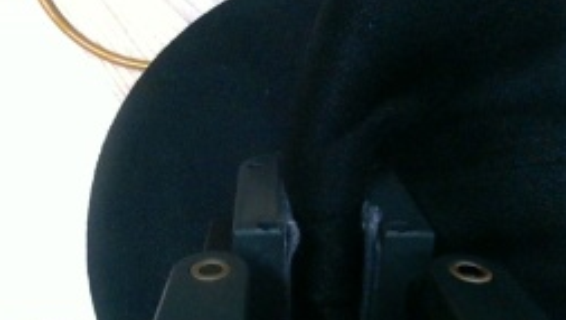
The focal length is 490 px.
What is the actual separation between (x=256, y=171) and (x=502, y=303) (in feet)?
0.196

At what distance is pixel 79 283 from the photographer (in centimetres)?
25.2

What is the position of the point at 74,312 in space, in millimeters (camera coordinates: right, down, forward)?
(-110, 80, 249)

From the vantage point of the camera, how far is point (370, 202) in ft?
0.296

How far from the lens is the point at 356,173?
0.097 meters

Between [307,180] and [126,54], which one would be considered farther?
[126,54]

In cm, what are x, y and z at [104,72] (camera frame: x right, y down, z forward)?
(-10.1, -4.9, 27.2)

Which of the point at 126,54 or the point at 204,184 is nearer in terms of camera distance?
the point at 204,184

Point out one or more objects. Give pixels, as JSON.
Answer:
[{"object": "cap", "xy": [515, 130]}]

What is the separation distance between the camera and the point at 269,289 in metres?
0.083

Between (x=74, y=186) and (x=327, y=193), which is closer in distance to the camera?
(x=327, y=193)

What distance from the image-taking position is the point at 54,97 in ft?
0.876

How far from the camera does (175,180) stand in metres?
0.169

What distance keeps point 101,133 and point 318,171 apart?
20.2 cm

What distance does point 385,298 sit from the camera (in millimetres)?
82

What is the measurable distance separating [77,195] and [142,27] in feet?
0.335

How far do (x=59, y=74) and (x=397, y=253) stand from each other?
0.809 feet

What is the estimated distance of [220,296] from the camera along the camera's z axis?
68mm
